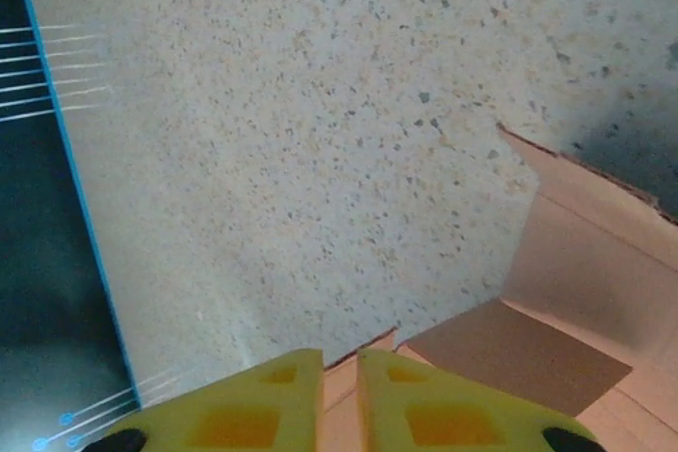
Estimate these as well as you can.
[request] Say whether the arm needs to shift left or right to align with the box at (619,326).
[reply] right
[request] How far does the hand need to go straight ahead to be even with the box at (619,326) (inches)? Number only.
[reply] 1.2
